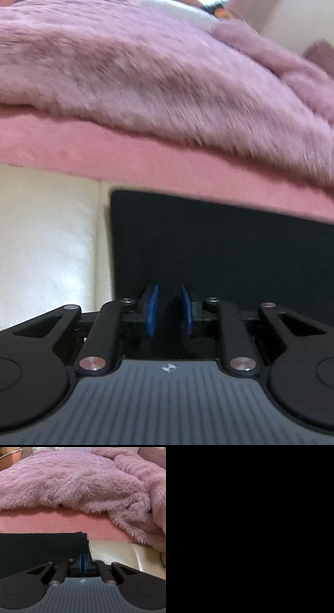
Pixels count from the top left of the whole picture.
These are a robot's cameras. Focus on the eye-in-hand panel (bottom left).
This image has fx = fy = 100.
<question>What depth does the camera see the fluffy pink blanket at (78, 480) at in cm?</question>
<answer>approximately 20.5cm</answer>
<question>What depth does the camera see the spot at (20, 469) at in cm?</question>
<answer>approximately 41.4cm</answer>
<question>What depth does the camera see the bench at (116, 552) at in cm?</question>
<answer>approximately 19.7cm</answer>
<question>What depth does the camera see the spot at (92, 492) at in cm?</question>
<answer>approximately 20.5cm</answer>
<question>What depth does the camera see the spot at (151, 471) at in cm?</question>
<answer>approximately 17.5cm</answer>
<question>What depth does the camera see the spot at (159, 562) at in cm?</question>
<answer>approximately 17.8cm</answer>
